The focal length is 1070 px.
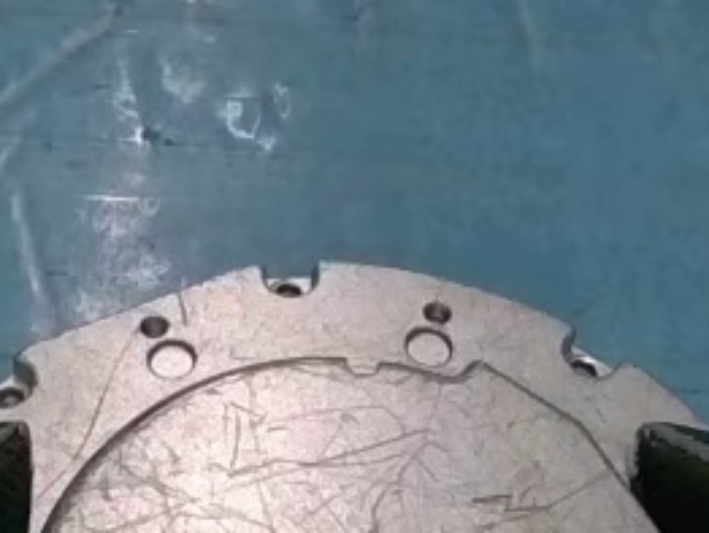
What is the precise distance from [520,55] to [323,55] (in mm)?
39

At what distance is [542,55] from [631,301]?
0.060m

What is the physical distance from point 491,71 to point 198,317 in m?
0.118

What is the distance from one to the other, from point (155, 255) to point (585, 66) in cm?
9.7

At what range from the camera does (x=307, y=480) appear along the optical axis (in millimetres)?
90

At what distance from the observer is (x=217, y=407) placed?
95mm

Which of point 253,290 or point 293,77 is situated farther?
point 293,77

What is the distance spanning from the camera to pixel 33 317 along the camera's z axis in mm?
156

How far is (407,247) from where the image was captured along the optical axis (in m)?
0.178

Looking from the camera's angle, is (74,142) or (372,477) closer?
(372,477)

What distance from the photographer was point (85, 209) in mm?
171

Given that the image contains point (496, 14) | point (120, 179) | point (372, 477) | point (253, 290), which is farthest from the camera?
point (496, 14)

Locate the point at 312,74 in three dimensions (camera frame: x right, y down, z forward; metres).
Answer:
(-0.008, -0.035, 0.202)

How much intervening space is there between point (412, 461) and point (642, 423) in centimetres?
2.7

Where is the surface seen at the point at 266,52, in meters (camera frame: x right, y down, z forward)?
(-0.017, -0.040, 0.204)

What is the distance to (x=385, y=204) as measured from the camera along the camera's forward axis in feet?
0.602

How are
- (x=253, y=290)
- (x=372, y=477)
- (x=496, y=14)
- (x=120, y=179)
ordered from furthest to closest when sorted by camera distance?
(x=496, y=14), (x=120, y=179), (x=253, y=290), (x=372, y=477)

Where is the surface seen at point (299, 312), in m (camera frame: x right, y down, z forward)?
(-0.006, 0.005, 0.109)

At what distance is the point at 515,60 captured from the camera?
21.4cm

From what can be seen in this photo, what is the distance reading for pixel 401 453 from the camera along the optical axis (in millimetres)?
94

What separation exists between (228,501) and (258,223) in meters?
0.092

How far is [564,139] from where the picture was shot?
0.202 m

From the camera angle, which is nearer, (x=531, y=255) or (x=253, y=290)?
(x=253, y=290)
